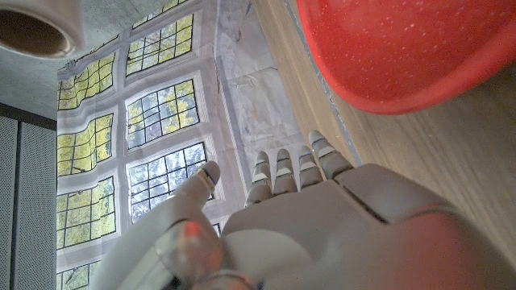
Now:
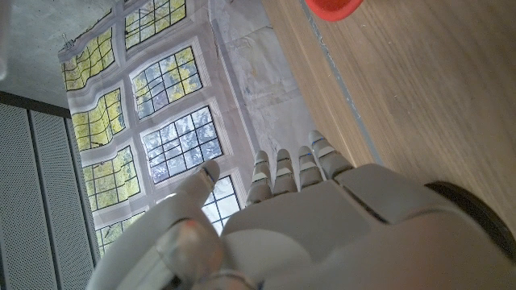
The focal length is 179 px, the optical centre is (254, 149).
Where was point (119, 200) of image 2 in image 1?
[91, 237]
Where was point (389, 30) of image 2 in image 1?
[430, 120]
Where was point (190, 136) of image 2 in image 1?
[180, 174]
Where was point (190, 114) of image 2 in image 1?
[183, 150]
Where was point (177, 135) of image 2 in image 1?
[166, 171]
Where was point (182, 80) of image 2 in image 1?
[179, 113]
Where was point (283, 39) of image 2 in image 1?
[287, 83]
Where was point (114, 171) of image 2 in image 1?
[92, 203]
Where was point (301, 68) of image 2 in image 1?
[305, 116]
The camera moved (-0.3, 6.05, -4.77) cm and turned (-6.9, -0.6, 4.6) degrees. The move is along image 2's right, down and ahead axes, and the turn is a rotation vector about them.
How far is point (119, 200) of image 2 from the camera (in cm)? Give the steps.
Match in image 1: (91, 237)
Lens distortion: small, but non-square pixels can throw off triangulation
Depth ≈ 67.7 cm
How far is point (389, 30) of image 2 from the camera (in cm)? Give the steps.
Match in image 1: (430, 120)
Lens distortion: small, but non-square pixels can throw off triangulation
Depth ≈ 17.2 cm
